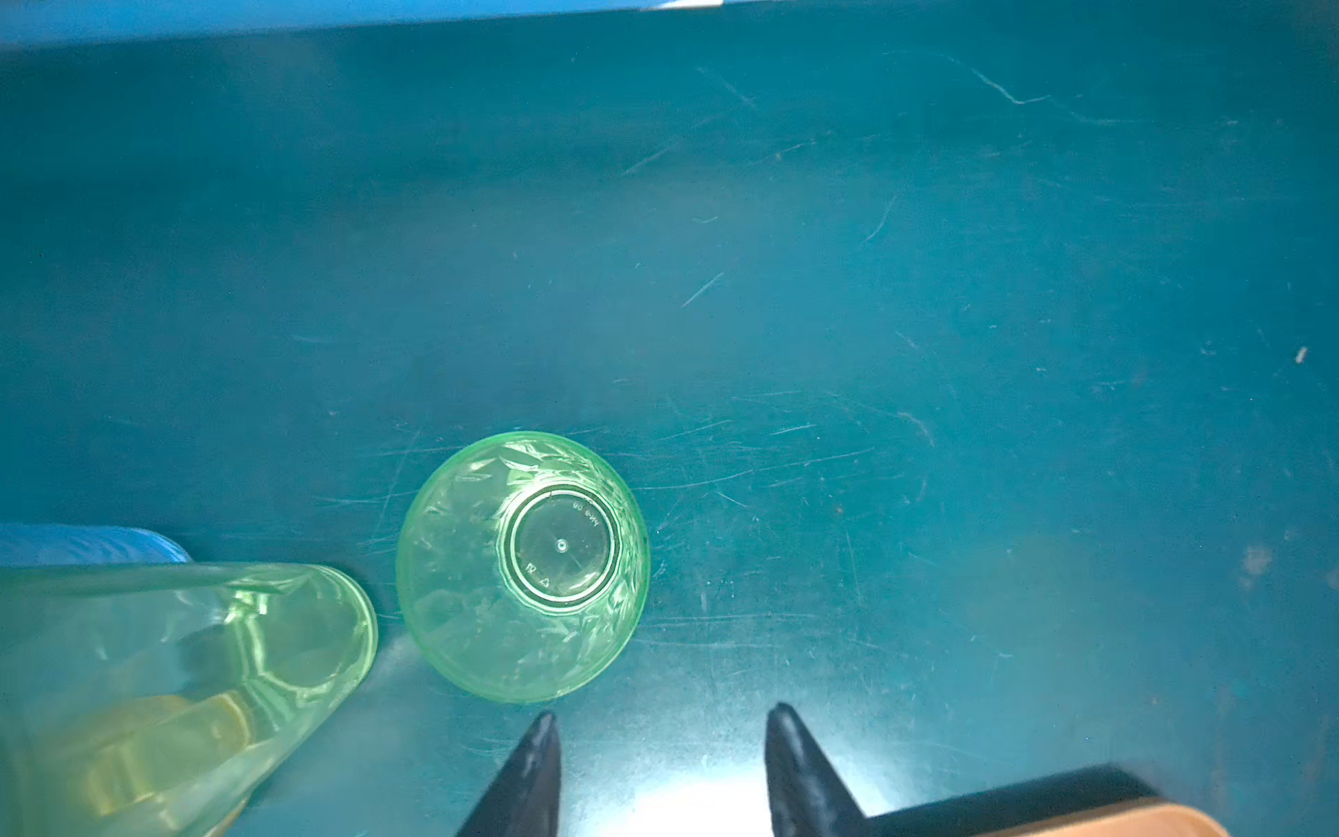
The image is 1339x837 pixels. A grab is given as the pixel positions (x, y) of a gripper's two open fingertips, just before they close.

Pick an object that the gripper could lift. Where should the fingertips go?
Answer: [[522, 421], [625, 656]]

